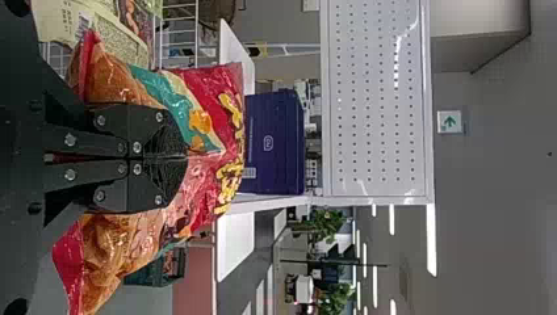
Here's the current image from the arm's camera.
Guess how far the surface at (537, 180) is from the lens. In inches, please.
Its depth is about 76 in.
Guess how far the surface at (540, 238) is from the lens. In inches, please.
Its depth is about 74 in.
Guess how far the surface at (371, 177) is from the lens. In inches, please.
Its depth is about 20 in.
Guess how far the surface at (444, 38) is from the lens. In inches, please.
Its depth is about 83 in.
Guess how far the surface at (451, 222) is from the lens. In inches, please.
Its depth is about 124 in.
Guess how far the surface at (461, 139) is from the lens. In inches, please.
Its depth is about 118 in.
